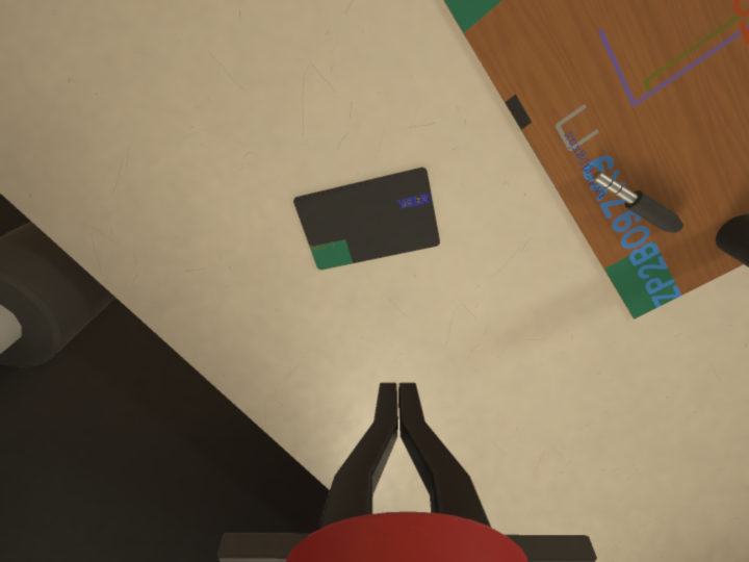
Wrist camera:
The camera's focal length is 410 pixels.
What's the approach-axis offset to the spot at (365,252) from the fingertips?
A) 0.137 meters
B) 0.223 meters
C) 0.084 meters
A

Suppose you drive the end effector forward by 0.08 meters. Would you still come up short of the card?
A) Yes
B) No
A

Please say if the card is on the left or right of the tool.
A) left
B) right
A

